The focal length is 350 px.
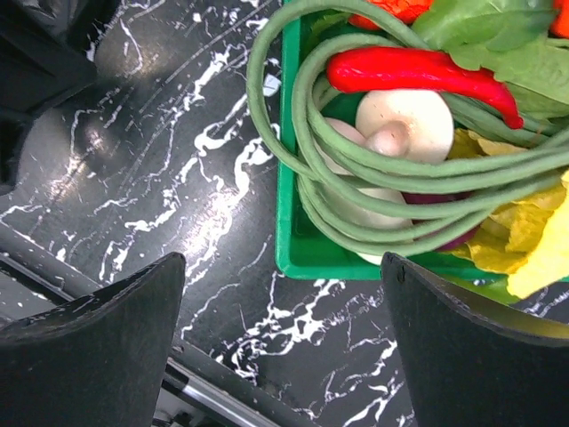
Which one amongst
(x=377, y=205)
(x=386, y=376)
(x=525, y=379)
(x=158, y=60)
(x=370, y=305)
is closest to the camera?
(x=525, y=379)

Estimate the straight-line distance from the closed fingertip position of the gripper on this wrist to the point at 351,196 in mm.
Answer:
107

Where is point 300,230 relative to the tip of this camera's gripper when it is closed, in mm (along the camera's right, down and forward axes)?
(14, -7, 180)

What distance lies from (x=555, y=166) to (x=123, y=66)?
0.344 meters

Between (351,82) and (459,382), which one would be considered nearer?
(459,382)

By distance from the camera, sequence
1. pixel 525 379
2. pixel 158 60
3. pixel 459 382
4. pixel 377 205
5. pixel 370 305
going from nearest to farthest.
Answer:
pixel 525 379 → pixel 459 382 → pixel 377 205 → pixel 158 60 → pixel 370 305

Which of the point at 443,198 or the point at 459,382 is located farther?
the point at 443,198

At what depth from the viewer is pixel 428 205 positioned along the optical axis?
241 mm

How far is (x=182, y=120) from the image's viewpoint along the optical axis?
307mm

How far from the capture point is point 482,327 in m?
0.073

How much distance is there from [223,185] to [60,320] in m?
0.252

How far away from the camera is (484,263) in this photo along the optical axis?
281 mm

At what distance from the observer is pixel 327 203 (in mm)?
263

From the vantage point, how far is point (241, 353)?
37.3cm

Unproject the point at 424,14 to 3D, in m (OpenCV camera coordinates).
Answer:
(0.098, -0.145, 0.246)

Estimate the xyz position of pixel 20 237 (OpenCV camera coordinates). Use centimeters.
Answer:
(-25.4, 1.9, 32.8)

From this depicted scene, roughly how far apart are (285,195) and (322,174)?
0.130 feet

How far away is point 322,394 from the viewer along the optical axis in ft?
1.287

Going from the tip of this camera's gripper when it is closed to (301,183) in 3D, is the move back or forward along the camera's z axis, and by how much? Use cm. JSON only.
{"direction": "forward", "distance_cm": 11.6}

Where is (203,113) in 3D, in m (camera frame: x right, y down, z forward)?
(-0.075, -0.091, 0.306)

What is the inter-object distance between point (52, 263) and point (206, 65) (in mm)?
242

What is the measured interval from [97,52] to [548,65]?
0.352 m

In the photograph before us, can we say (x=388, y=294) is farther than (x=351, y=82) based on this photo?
No

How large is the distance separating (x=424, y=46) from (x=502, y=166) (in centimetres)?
10.3

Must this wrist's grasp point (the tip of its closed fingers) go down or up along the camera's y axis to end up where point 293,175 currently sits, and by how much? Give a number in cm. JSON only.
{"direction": "up", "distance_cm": 5.1}

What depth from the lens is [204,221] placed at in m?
0.332

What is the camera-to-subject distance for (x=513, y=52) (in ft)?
0.754
